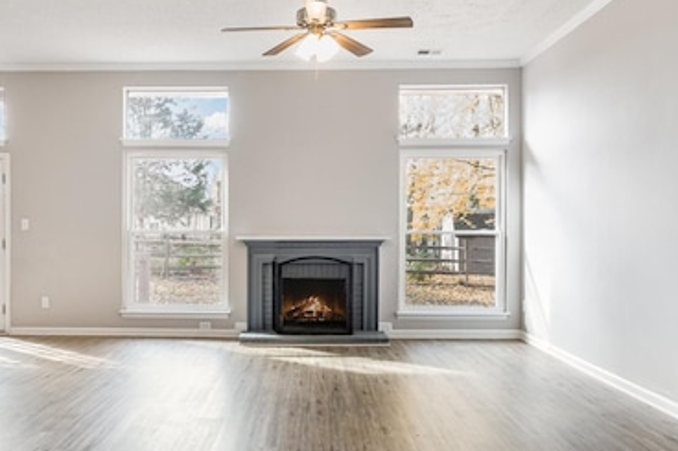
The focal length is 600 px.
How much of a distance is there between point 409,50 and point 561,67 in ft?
4.75

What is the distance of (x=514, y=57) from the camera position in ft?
22.0

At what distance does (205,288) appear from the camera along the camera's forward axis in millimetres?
6649

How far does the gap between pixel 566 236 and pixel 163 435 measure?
397cm

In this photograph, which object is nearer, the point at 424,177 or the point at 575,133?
the point at 575,133

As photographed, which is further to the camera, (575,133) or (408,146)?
(408,146)

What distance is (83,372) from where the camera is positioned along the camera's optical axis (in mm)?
4787

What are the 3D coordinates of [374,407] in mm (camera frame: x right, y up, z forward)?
(228, -1202, 3985)

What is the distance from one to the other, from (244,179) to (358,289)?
1.74m

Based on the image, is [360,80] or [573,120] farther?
[360,80]

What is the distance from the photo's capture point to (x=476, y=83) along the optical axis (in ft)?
22.5

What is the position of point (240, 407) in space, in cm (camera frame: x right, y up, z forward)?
(-65, -119, 389)

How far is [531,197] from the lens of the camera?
6.53m

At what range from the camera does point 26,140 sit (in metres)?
6.54

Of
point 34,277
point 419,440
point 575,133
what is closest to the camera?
point 419,440

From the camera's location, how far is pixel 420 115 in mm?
6859

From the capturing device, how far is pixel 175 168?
669cm

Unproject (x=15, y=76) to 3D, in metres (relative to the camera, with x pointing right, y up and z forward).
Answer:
(-3.64, 1.68, 6.55)

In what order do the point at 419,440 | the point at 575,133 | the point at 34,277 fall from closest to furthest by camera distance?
the point at 419,440
the point at 575,133
the point at 34,277

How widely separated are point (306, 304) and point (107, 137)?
291 centimetres

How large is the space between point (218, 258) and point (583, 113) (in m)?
3.89

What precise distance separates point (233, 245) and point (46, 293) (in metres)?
2.17

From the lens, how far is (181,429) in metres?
3.41
